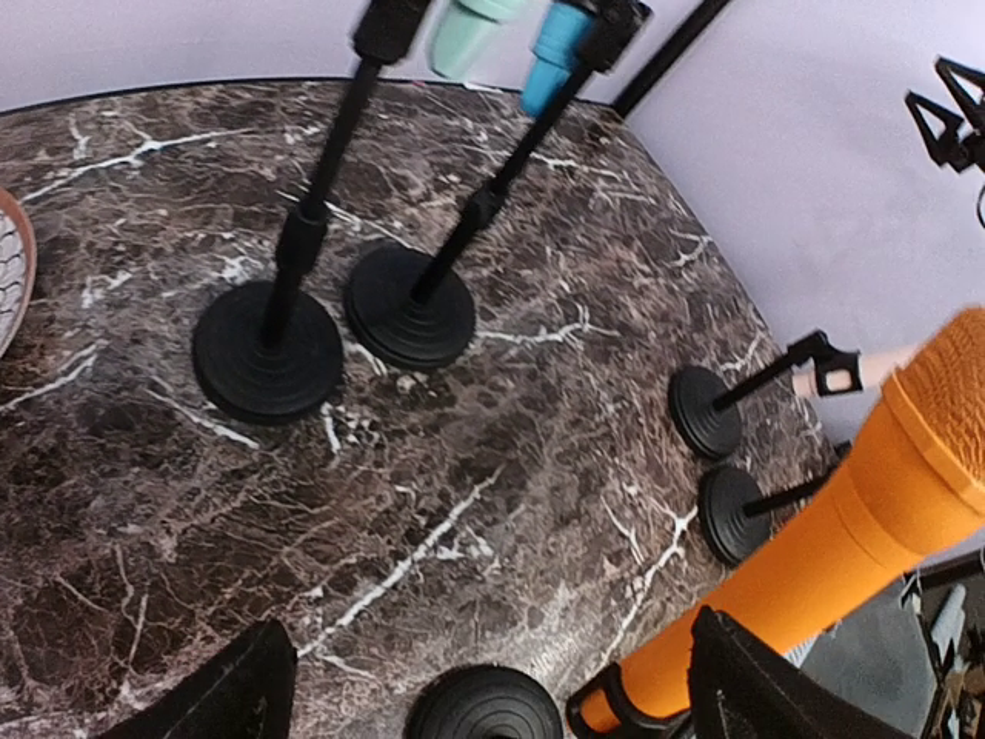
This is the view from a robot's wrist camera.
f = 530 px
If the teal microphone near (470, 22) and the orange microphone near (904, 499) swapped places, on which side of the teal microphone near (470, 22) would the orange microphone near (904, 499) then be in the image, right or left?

Left.

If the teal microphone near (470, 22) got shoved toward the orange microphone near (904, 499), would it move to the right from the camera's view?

Yes.

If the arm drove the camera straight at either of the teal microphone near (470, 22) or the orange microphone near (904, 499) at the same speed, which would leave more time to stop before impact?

The teal microphone.

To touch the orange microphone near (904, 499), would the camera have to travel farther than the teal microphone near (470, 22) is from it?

No.

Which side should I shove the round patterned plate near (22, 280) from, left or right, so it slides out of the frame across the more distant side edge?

Left.

